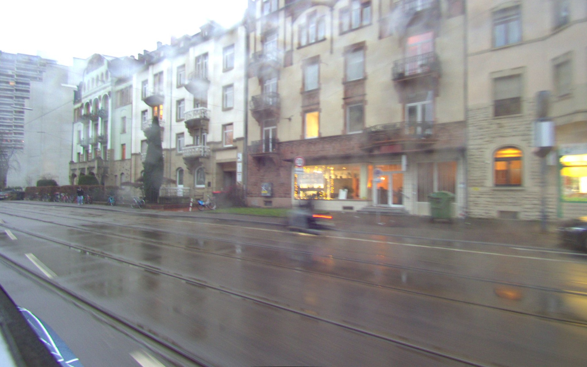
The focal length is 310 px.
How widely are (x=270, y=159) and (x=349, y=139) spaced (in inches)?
275

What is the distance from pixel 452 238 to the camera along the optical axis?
11.0m

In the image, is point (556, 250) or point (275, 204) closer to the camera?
point (556, 250)

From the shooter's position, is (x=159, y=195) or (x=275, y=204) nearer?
(x=275, y=204)

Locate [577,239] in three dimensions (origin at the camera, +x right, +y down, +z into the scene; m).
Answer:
(8.35, 1.61, 8.82)

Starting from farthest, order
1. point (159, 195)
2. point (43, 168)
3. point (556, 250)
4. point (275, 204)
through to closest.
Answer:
point (43, 168) → point (159, 195) → point (275, 204) → point (556, 250)

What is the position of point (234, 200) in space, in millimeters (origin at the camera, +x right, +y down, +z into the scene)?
(-4320, 1409, 24445)

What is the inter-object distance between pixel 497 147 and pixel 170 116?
29872 mm

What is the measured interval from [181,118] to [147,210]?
12783mm

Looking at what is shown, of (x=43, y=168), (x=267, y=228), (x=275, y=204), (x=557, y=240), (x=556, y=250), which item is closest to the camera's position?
(x=556, y=250)

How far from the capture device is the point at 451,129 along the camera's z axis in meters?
16.7

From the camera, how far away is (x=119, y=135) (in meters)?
40.1

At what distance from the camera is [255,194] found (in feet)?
82.9

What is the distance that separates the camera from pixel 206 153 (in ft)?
106

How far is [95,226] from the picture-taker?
42.6 feet

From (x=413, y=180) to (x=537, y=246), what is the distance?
28.4 feet

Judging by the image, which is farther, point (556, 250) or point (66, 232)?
point (66, 232)

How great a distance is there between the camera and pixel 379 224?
1415 centimetres

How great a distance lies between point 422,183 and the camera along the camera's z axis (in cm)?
1777

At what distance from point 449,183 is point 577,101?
20.4 ft

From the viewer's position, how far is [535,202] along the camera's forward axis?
47.3 ft

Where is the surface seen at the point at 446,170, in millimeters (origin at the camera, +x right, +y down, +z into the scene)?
(8772, -637, 16940)

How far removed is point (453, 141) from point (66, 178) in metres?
61.7
